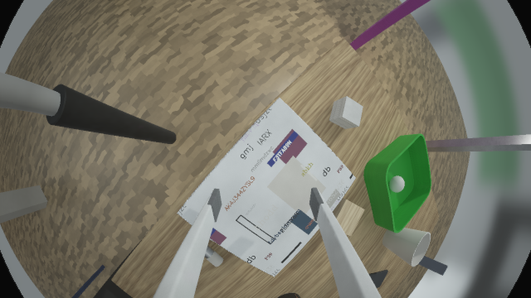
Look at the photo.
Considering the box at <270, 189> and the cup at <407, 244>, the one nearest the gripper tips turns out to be the box.
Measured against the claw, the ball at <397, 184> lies right.
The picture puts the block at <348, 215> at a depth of 26.1 centimetres.
